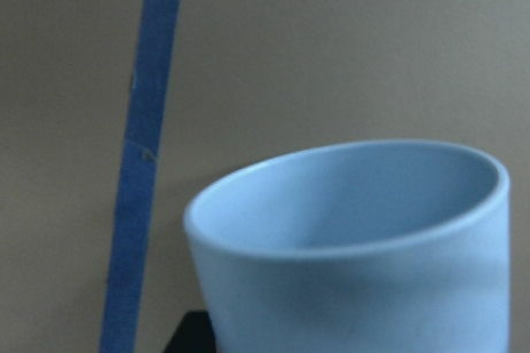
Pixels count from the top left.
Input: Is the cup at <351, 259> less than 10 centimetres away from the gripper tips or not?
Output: yes
